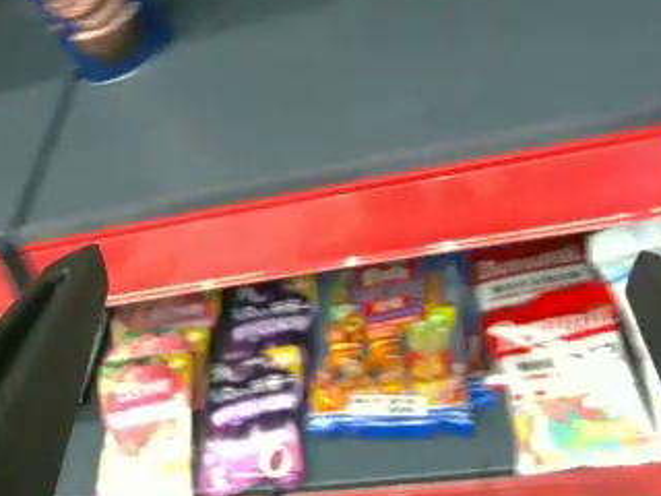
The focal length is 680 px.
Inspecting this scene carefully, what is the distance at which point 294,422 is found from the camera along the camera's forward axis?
681mm

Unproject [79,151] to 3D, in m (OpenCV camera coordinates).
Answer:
(-0.142, -0.053, 0.384)

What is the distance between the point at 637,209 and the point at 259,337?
0.52 metres

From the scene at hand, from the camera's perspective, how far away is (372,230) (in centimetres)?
31.7

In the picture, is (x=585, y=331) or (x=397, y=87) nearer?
(x=397, y=87)

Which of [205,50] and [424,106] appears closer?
[424,106]

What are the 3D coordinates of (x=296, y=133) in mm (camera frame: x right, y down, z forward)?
(-17, -55, 336)

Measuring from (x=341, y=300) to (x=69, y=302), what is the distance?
622mm

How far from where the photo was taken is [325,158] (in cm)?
31.8

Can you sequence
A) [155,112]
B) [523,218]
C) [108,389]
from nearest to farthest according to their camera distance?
[523,218], [155,112], [108,389]

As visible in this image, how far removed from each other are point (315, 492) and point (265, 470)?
2.18 inches

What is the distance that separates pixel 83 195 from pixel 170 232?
5.8 cm

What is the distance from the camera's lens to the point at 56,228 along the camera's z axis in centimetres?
34.8

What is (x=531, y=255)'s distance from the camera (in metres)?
0.72

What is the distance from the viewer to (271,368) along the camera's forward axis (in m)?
0.73

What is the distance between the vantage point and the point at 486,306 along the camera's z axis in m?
0.69

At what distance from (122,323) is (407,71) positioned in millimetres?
602

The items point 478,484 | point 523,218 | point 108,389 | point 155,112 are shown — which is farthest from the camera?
point 108,389

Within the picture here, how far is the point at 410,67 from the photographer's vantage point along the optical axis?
345 millimetres

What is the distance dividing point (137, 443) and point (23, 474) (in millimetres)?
680

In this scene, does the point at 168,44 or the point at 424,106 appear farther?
the point at 168,44

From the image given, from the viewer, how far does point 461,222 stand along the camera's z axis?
30.8cm

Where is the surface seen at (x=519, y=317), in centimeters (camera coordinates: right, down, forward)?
(18.2, 6.9, 65.4)
